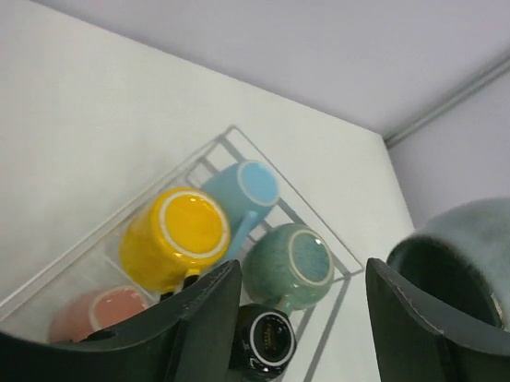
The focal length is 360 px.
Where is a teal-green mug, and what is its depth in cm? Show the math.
Location: (288, 269)
Opposite edges: (259, 241), (318, 301)
Size in pixels = √((318 − 259)² + (301 − 241)²) = 84 px
True size ≈ 9.9 cm
Depth = focal length × true size / size in pixels = 360 × 9.9 / 84 = 42.4 cm
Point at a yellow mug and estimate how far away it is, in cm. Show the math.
Location: (179, 235)
Opposite edges: (131, 278), (216, 203)
Size in pixels = √((216 − 131)² + (278 − 203)²) = 113 px
True size ≈ 11.2 cm
Depth = focal length × true size / size in pixels = 360 × 11.2 / 113 = 35.7 cm
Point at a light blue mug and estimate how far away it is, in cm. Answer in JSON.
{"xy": [244, 188], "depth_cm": 37.8}
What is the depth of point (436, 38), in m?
0.713
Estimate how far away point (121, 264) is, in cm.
40.0
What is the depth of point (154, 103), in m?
0.529
